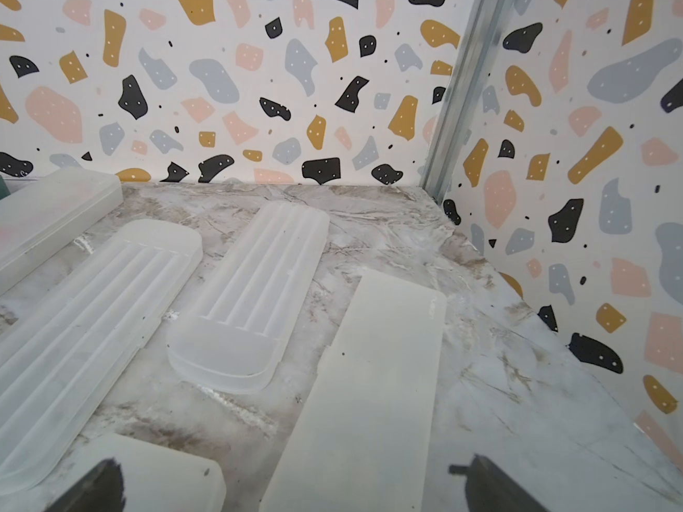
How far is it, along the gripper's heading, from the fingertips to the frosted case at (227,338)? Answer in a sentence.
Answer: Along the gripper's pointing direction, the frosted case at (227,338) lies ahead of the fingertips by 13.3 cm.
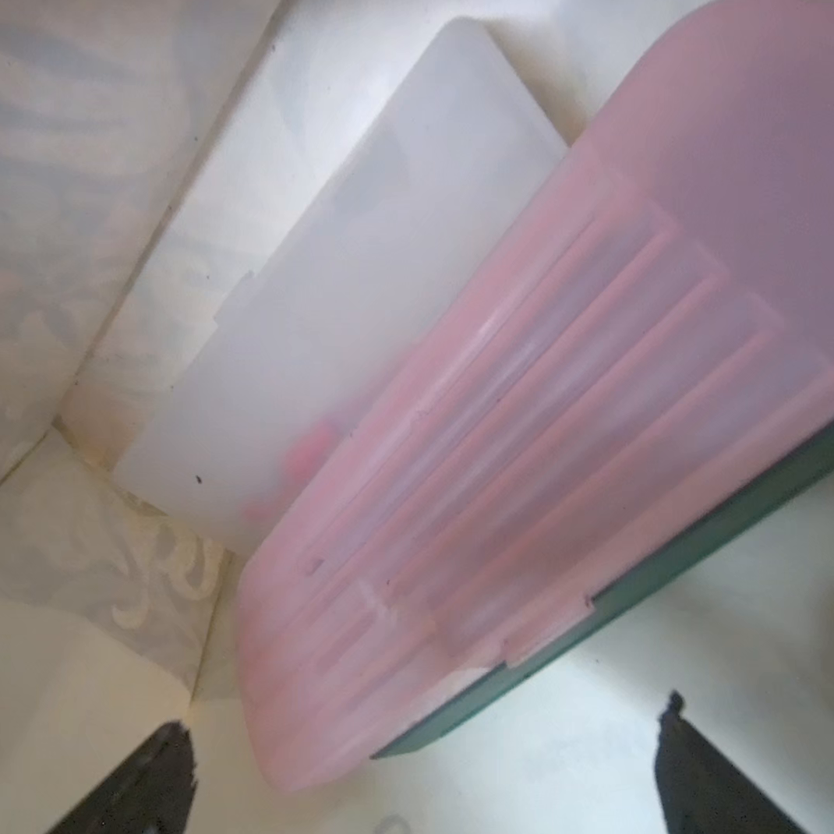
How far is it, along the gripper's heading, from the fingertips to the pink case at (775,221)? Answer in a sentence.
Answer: Along the gripper's pointing direction, the pink case at (775,221) lies ahead of the fingertips by 3.5 cm.
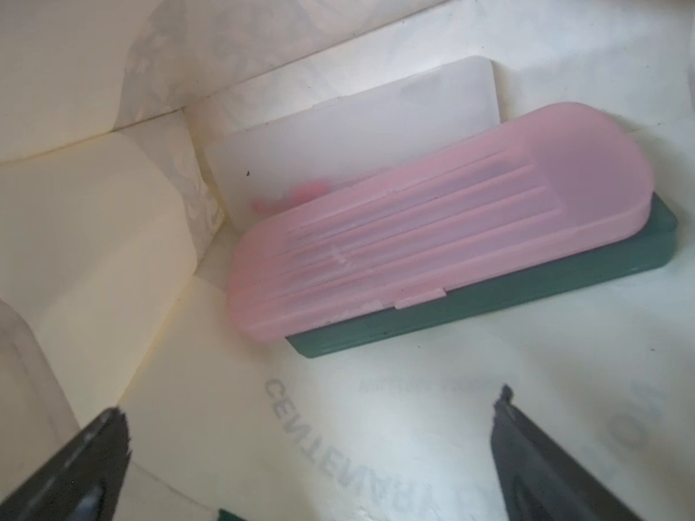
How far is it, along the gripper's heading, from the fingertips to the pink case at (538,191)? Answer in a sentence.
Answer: Along the gripper's pointing direction, the pink case at (538,191) lies ahead of the fingertips by 11.6 cm.
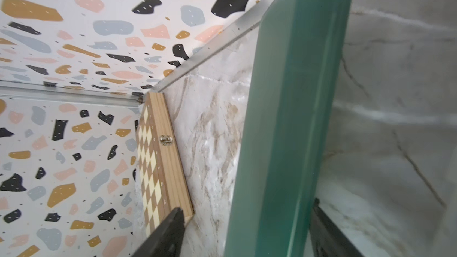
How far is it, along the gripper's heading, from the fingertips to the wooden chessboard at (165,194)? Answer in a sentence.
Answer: Along the gripper's pointing direction, the wooden chessboard at (165,194) lies ahead of the fingertips by 10.9 cm.
